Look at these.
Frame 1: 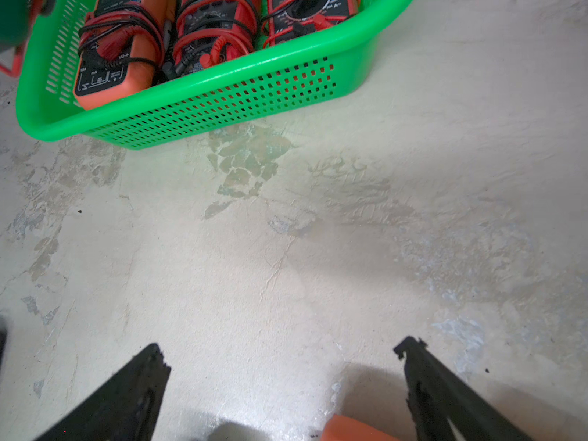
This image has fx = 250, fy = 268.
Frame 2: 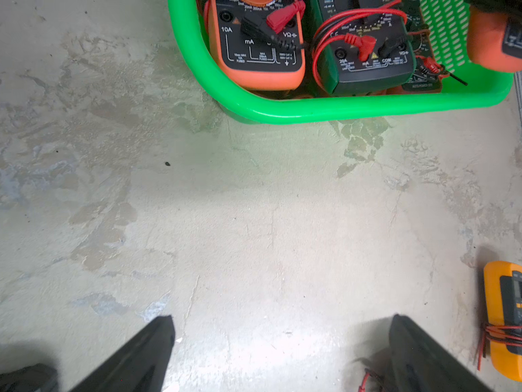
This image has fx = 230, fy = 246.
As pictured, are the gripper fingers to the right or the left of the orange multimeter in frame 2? Left.
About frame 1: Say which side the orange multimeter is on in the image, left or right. Left.
